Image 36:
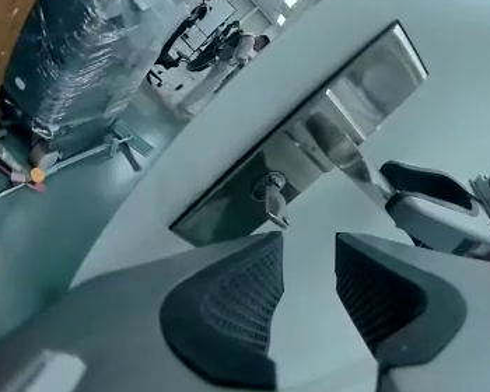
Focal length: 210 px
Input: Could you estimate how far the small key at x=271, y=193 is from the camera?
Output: 7.8in
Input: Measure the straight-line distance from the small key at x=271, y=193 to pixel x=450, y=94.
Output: 9.2in
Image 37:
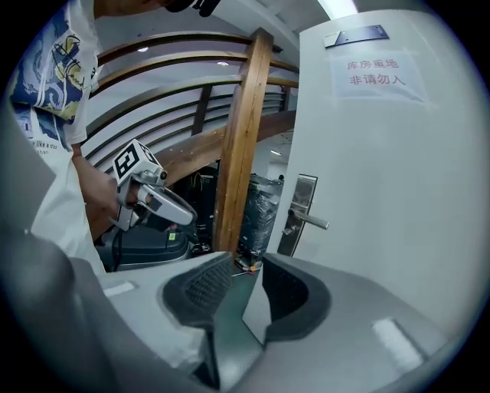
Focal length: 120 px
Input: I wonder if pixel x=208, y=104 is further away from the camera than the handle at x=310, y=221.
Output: Yes
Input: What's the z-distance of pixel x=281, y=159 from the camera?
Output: 132.5in
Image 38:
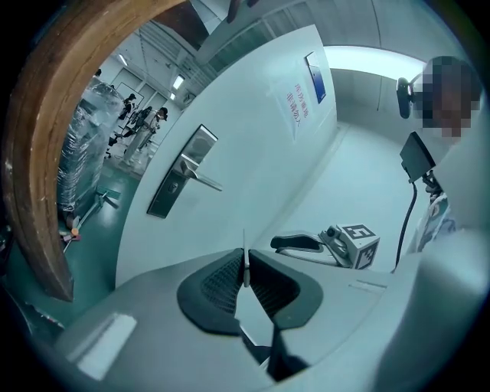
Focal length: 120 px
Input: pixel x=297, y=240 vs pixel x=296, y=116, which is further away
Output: Pixel x=296, y=116
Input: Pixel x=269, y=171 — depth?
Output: 22.0in
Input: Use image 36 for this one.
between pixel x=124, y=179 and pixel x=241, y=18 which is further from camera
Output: Pixel x=241, y=18
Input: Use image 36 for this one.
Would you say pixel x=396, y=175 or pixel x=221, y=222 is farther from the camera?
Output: Pixel x=221, y=222
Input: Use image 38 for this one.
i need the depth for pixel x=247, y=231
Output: 29.0in
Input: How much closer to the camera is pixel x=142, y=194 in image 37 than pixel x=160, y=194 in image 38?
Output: 6.1in
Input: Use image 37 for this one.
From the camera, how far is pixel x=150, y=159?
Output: 6.9in
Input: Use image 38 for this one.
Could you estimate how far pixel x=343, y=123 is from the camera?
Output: 31.0in
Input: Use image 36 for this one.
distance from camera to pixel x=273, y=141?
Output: 7.3in
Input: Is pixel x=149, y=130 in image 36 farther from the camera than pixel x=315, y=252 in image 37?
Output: Yes
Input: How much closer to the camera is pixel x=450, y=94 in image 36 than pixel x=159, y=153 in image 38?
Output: 4.7in
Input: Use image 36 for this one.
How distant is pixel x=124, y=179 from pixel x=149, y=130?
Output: 21.0in
